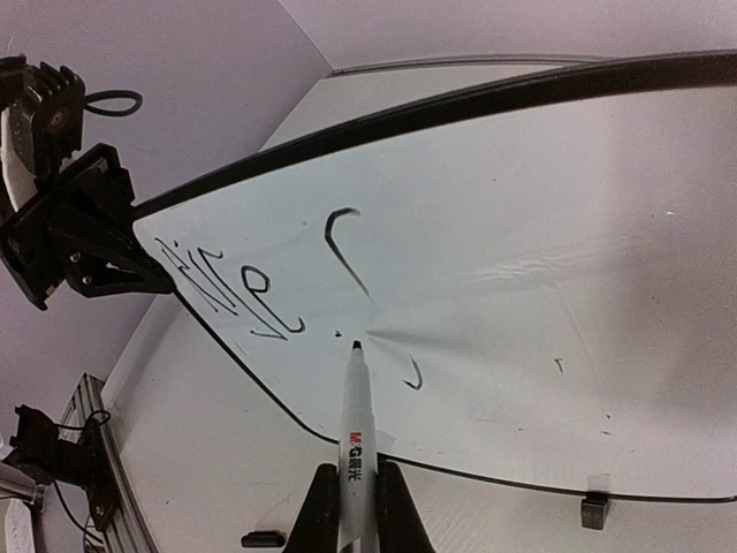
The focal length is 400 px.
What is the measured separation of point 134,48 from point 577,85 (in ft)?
2.161

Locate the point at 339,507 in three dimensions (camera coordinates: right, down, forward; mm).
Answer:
(-5, 51, 79)

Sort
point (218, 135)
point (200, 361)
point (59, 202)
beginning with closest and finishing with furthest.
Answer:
point (59, 202), point (200, 361), point (218, 135)

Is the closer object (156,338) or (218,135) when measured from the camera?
(156,338)

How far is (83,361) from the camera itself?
577 millimetres

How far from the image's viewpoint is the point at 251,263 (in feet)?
0.494

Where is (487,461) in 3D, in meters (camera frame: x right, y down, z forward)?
(0.071, 0.102, 0.197)

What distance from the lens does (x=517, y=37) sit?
0.420 metres

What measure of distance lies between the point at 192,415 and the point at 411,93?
0.490m

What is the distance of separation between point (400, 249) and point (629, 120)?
2.76 inches

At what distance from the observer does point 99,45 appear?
0.443 m

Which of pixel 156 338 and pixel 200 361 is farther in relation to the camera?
pixel 156 338

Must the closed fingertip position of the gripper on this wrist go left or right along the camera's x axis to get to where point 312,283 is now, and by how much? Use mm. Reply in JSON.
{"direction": "left", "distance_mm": 20}

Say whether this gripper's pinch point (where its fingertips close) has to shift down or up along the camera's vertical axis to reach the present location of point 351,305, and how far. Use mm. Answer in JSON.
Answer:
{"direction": "up", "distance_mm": 41}

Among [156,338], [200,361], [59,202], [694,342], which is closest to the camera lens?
[694,342]

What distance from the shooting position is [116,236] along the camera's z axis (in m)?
0.189

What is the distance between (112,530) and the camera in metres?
0.374

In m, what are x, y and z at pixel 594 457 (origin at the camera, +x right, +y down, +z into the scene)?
(0.110, 0.085, 0.152)

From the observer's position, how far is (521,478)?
0.200 meters

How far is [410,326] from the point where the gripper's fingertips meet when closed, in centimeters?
5.7

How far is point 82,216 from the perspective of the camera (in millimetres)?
182

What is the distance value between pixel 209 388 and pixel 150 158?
15.35 inches

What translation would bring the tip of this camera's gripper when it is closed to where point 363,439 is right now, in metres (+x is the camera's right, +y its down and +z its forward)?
(-0.002, -0.008, 0.007)

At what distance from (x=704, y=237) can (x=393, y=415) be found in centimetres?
16.4

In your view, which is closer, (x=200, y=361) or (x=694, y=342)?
(x=694, y=342)

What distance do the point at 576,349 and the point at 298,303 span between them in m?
0.104

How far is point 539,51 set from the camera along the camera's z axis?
417mm
